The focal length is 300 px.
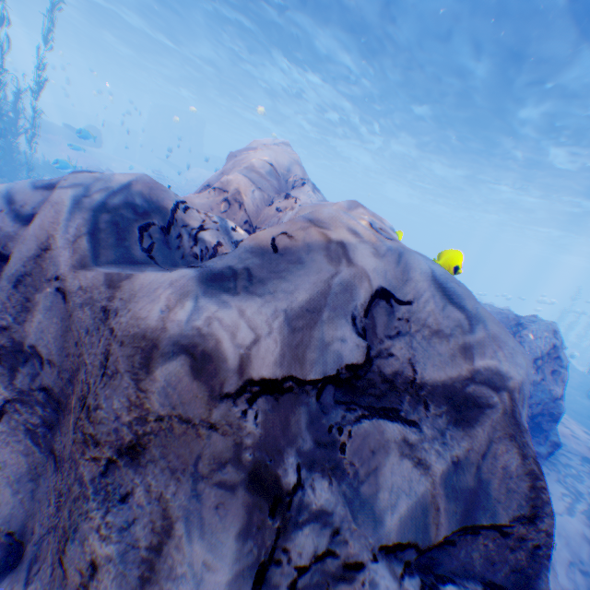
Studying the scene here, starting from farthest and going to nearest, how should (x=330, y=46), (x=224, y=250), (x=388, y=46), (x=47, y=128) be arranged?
(x=47, y=128)
(x=330, y=46)
(x=388, y=46)
(x=224, y=250)

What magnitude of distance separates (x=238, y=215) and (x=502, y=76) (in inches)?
627

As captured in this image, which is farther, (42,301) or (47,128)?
(47,128)

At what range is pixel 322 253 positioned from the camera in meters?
2.22

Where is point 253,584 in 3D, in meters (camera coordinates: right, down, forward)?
(-0.19, 1.32, 1.34)

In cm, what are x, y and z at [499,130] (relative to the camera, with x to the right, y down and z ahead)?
(1274, -1027, 1841)

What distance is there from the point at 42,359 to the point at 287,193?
4.59 meters

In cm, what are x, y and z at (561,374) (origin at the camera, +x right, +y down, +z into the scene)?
(646, 193, 714)

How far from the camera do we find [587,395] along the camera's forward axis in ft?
45.4

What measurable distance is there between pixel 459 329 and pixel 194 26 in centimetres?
2706

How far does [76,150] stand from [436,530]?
16.6 m

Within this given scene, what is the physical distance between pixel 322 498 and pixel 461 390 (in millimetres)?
1131

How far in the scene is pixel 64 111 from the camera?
44.4 metres

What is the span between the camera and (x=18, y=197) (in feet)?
10.2

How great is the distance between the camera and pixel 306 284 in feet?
6.66

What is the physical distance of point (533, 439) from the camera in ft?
22.3

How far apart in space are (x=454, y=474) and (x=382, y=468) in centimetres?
47

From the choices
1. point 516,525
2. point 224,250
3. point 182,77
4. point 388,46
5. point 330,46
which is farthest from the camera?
point 182,77

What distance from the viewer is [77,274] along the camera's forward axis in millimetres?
2264

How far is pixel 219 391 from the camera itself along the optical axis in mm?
1598

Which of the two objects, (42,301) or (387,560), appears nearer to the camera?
(387,560)

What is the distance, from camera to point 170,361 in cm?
163

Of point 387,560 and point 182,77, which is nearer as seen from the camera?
point 387,560
